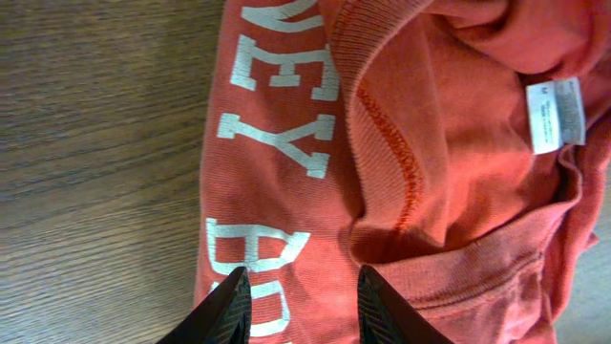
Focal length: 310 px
1. Measure the straight-line distance from the T-shirt near (285,172) to pixel (535,80). (Unit: cm)
The actual distance between the T-shirt near (285,172) and pixel (535,80) is close to 12.8 centimeters.
2. Find the white label. Give the pixel, then the depth in cm.
(555,114), 14.8 centimeters
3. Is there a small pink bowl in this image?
No.
